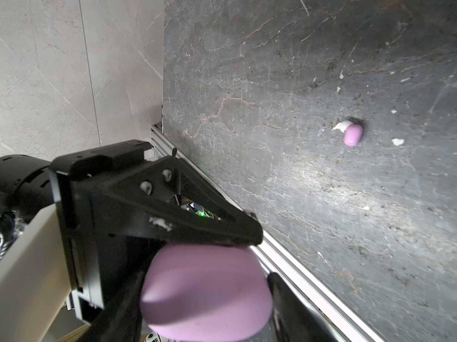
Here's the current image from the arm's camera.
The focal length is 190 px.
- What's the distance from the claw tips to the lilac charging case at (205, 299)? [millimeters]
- 11 millimeters
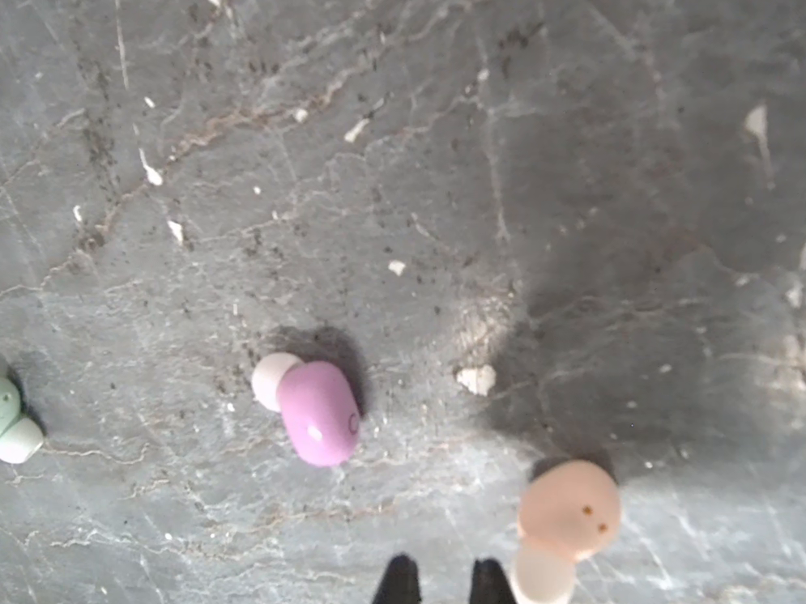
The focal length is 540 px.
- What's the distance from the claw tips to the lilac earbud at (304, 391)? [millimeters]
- 44 millimeters
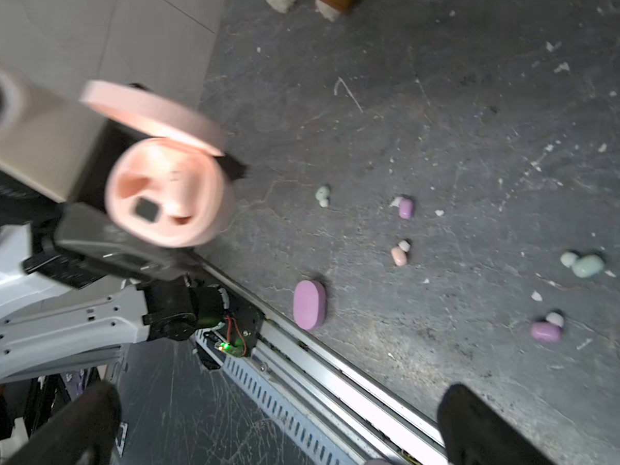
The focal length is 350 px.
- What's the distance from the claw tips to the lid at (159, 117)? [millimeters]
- 95 millimeters
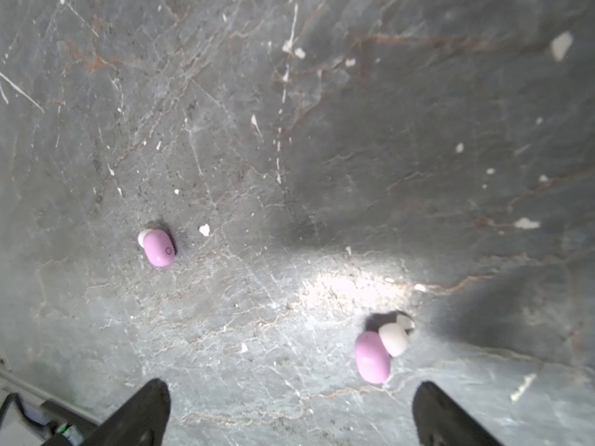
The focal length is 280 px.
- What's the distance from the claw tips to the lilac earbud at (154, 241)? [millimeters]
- 118 millimeters
